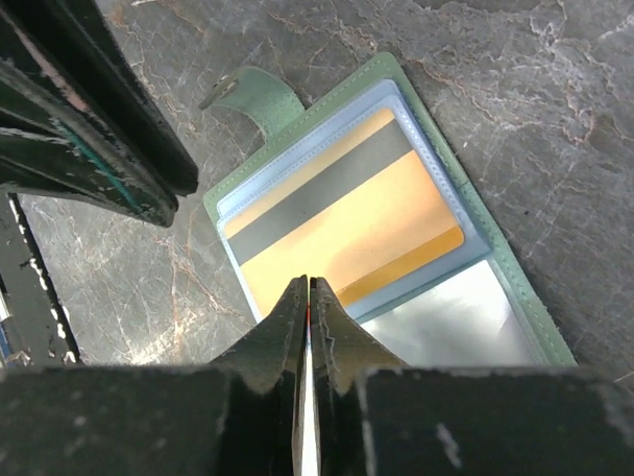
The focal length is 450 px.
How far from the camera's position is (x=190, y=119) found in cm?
21.6

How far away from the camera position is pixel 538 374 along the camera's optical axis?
0.03m

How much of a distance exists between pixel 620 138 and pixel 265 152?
0.415 feet

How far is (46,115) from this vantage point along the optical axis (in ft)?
0.38

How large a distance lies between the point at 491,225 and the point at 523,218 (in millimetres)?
10

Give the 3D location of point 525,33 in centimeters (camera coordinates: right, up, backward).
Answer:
(6.8, 6.6, -14.6)

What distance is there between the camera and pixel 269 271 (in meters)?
0.18

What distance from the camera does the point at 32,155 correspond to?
13.0cm

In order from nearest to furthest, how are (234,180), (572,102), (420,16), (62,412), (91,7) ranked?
(62,412), (91,7), (572,102), (420,16), (234,180)

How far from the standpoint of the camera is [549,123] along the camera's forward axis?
0.469 ft

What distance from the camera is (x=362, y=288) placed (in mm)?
163

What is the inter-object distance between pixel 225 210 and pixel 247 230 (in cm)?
1.8

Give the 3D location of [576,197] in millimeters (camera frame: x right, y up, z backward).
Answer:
(80, 12, -140)

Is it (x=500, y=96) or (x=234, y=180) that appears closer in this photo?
(x=500, y=96)

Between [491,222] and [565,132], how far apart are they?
1.40 inches

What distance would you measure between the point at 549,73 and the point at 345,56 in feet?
0.24

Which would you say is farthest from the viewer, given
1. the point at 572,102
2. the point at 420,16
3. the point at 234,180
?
the point at 234,180

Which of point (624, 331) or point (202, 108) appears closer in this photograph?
point (624, 331)

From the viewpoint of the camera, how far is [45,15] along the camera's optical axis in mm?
109

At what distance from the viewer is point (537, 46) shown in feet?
0.47

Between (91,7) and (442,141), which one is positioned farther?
(442,141)

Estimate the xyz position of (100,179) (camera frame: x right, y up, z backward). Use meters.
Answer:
(-0.064, 0.017, -0.131)

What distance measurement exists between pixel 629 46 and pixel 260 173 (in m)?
0.13
